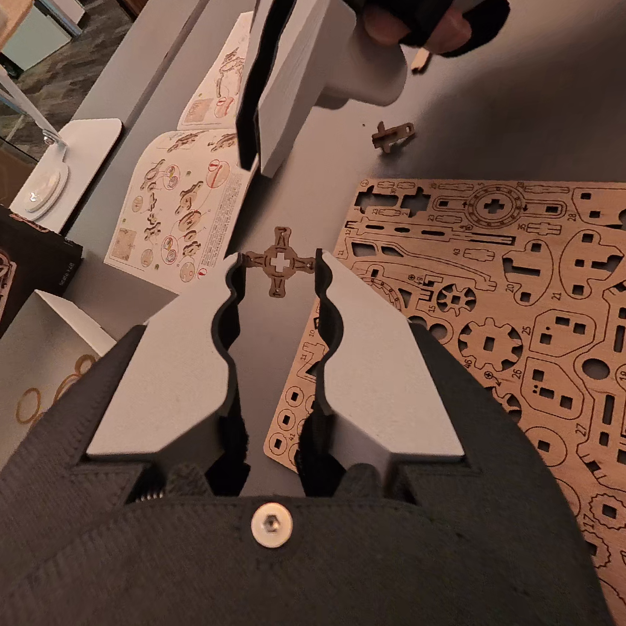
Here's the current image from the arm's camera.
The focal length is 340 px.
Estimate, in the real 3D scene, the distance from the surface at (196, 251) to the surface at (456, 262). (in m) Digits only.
0.169
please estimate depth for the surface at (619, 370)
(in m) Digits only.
0.138
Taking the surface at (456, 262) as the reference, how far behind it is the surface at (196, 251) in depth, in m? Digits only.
0.068
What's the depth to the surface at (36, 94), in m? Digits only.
2.892
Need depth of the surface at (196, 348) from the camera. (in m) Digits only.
0.085
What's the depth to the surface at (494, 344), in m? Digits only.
0.155
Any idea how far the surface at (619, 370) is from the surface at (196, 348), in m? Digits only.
0.149
